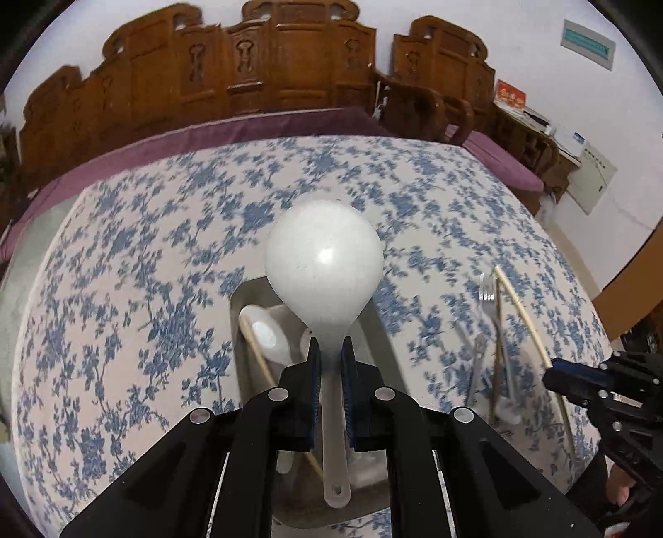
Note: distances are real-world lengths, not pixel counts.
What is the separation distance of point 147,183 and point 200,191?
0.515ft

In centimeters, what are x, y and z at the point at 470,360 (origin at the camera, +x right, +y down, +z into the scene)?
(15.6, 8.9, 24.6)

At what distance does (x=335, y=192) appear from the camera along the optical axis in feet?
1.294

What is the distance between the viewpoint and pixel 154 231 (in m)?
0.315

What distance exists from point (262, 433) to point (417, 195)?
441mm

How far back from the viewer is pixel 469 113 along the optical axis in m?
0.603

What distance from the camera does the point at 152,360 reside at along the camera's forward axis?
211 mm

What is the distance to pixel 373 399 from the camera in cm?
7.4

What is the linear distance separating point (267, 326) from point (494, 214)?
46.4 centimetres

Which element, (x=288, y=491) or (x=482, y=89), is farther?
(x=482, y=89)

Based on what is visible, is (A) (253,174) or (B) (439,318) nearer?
(B) (439,318)

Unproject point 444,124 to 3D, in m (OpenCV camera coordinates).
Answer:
(0.344, -0.479, 0.614)

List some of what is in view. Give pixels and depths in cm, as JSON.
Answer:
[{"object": "white spoon", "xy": [265, 333], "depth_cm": 22.4}, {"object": "purple cushion", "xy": [207, 137], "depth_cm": 75.4}, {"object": "grey metal tray", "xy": [238, 301], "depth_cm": 21.7}, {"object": "fork", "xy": [488, 290], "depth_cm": 30.6}, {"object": "white ladle", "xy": [323, 268], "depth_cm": 9.8}]

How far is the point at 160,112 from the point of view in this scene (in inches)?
30.10

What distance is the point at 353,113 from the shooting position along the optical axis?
0.945m

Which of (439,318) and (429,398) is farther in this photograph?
(439,318)

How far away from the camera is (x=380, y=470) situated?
177mm

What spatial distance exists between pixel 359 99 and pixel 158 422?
1321 mm
